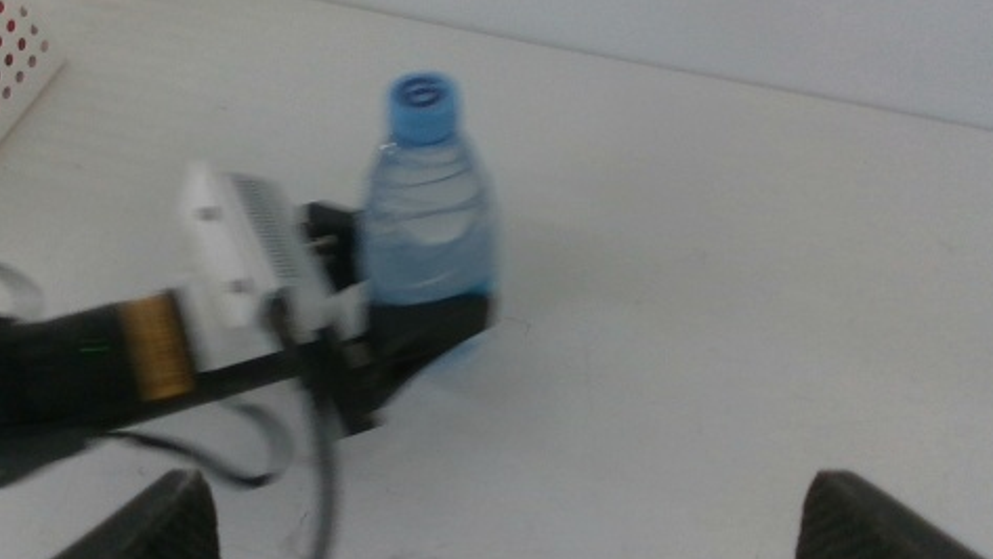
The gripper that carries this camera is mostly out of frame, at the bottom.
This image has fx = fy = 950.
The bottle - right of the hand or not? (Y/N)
N.
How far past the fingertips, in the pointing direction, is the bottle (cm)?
Approx. 27.7 centimetres.
